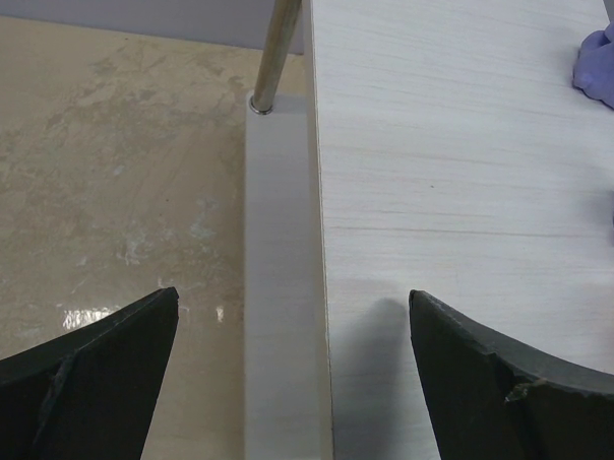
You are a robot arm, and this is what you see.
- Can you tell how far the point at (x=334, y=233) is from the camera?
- The camera is 158 mm from the point at (x=334, y=233).
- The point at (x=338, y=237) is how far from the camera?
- The camera is 158 mm from the point at (x=338, y=237).
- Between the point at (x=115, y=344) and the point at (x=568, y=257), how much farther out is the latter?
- It's 82 mm farther away.
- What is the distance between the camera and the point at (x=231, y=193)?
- Depth: 513 mm.
